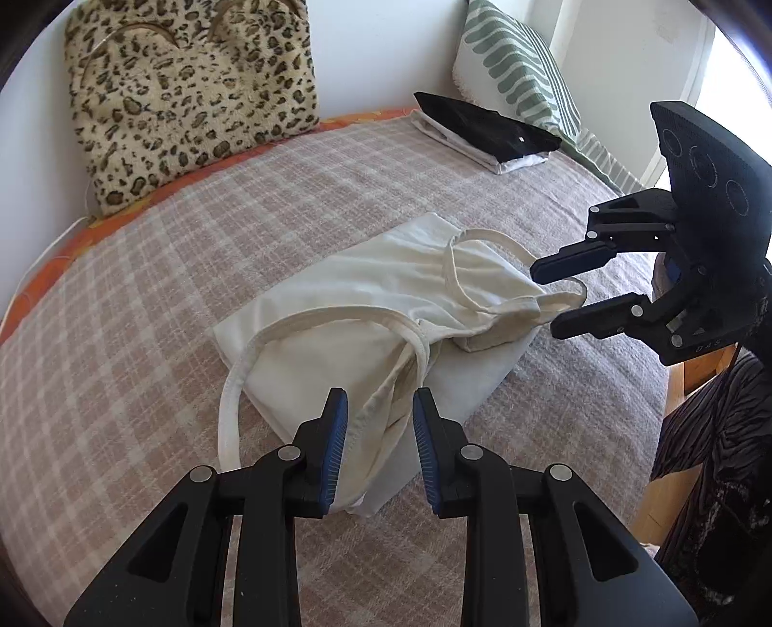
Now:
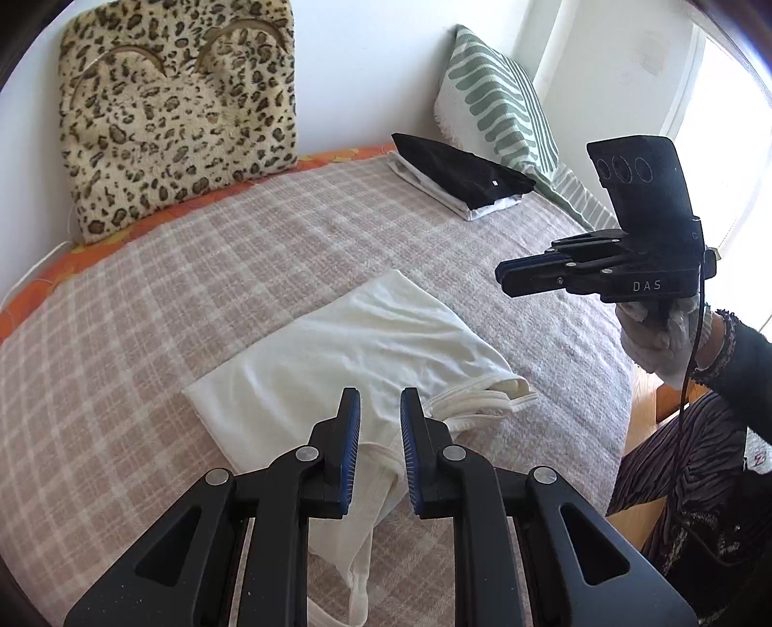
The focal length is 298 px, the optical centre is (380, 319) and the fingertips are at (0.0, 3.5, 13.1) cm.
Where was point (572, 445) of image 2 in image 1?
[617, 397]
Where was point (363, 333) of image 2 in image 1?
[399, 265]
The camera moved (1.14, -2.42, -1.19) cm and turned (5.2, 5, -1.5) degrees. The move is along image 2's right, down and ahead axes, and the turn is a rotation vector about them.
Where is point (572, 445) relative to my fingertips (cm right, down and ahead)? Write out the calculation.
Match in image 1: (617, 397)
Lens distortion: too large to triangulate
Depth ≈ 20.3 cm
Right of the camera ≈ 16.7 cm
Down from the camera ≈ 11.0 cm
Offset = (right, down, depth) - fingertips = (16.7, 11.0, 20.3) - (0.0, 3.5, 13.1) = (16.7, 7.5, 7.2) cm
Between the fingers? no
